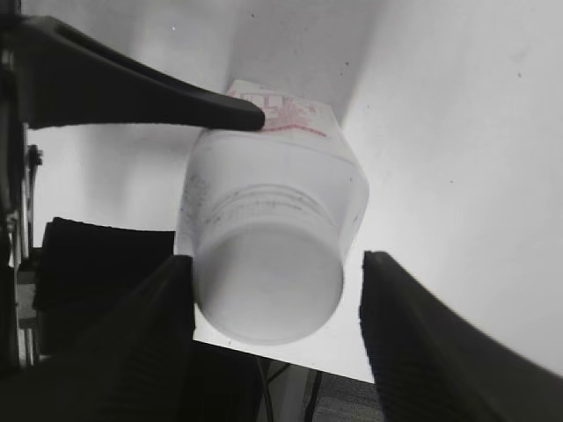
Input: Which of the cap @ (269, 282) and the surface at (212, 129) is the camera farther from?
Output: The surface at (212, 129).
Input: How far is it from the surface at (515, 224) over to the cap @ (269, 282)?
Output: ~19.0 cm.
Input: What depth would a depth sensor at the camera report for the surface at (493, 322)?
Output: ~27.0 cm.
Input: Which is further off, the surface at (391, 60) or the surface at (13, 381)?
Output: The surface at (391, 60).
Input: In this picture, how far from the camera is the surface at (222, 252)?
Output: ~10.5 cm.
